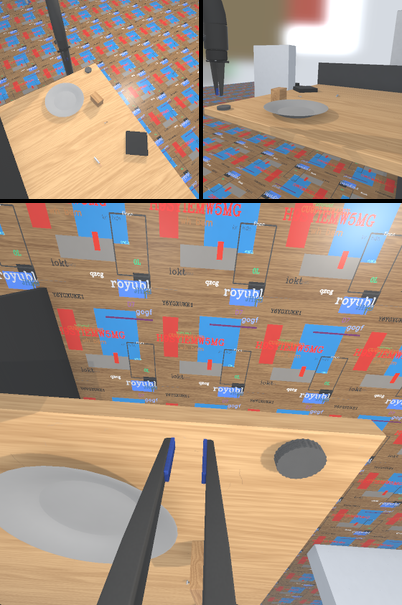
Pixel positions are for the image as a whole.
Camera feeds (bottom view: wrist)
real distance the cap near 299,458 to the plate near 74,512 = 312 mm
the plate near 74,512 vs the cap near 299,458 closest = the cap
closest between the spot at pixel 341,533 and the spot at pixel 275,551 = the spot at pixel 275,551
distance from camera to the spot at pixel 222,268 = 670 mm
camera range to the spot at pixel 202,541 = 356 mm
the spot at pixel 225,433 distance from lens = 220 mm
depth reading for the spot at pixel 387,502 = 1334 mm
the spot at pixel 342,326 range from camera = 755 mm
